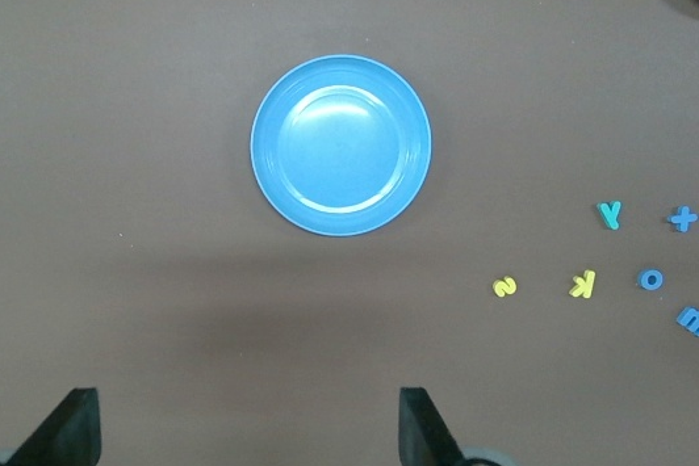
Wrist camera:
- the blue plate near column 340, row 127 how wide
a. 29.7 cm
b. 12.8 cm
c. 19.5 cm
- c.
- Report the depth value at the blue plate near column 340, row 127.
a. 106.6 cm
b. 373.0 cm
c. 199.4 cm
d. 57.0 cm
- d.
